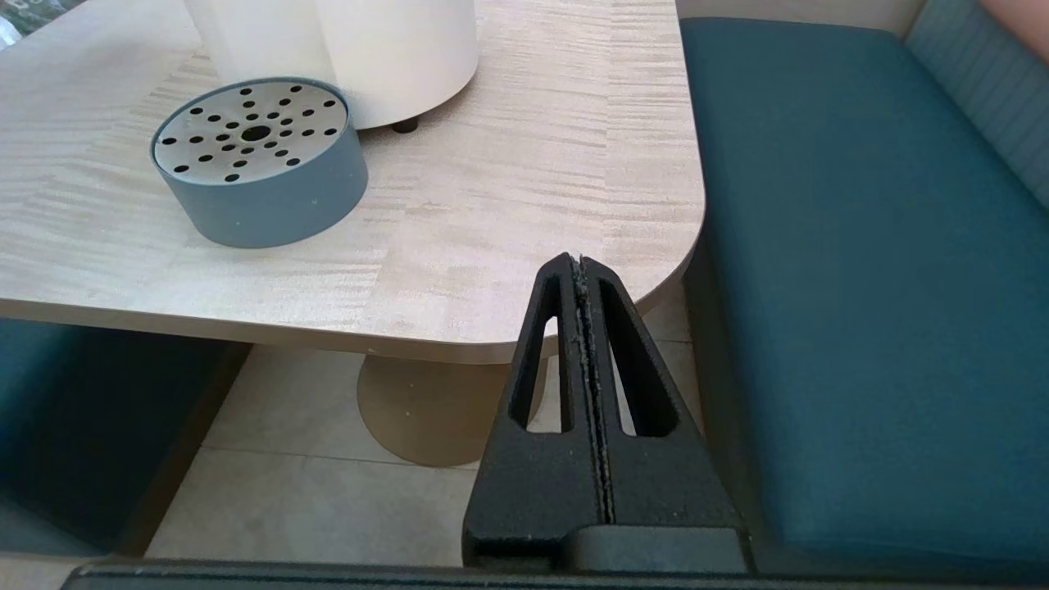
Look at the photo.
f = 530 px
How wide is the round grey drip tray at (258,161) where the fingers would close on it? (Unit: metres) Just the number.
0.111

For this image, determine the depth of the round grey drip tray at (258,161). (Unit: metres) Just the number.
0.315

